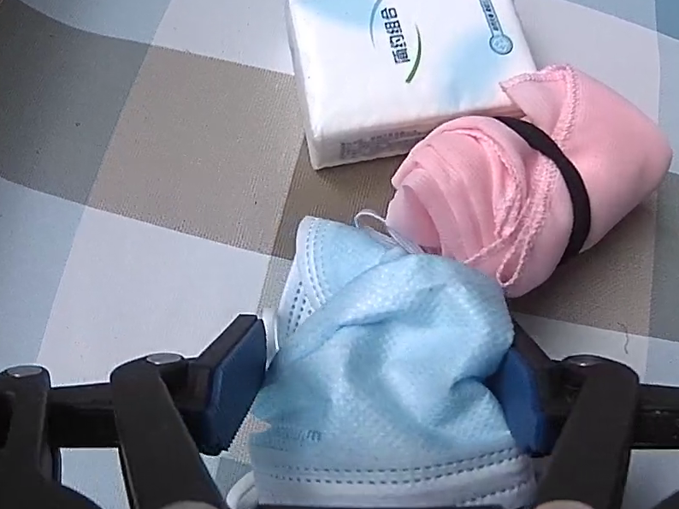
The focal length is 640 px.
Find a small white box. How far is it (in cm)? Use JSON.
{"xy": [390, 62], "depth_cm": 18.2}
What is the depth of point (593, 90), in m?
0.172
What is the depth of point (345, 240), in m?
0.149
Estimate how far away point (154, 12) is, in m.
0.211
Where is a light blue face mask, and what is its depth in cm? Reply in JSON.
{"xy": [375, 405], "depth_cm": 11.9}
